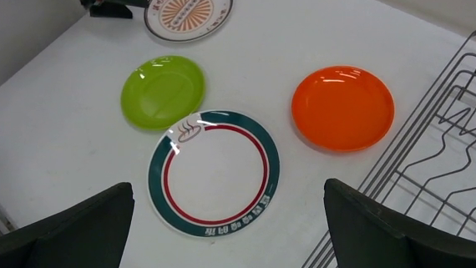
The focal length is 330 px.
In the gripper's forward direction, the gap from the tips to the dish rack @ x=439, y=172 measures 178 millimeters.
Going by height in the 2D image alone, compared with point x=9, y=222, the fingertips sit higher.
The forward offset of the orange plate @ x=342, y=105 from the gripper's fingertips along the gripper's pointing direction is 293 millimeters.
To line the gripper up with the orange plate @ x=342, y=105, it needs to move 167 millimeters right.
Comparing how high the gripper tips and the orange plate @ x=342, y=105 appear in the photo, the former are lower.
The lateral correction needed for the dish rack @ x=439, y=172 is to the right.
